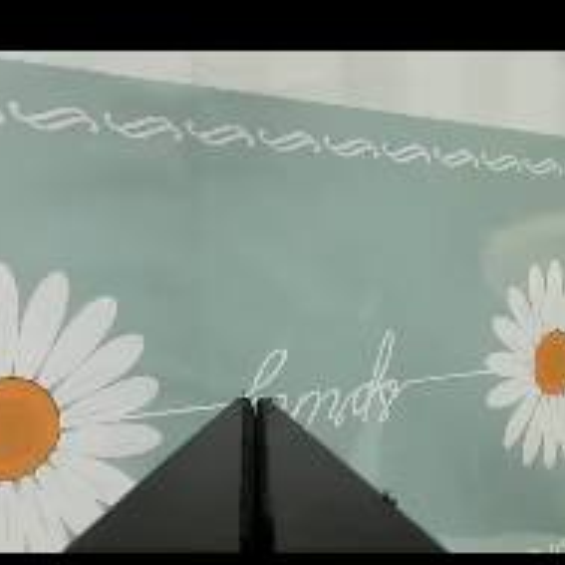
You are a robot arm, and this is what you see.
For this image, determine the depth of point (156,360). Measure in cm. 29.0 centimetres
Camera-to-point (234,91) range? Measure in cm. 31.0 centimetres
Is distance camera to point (100,162) smaller than 12 centimetres? (yes/no) No
I'd like to know the distance between point (64,252) and point (162,165). Measure in cm. 5.4 centimetres
dist point (381,440) to point (100,162)? Measure in cm. 18.9 centimetres
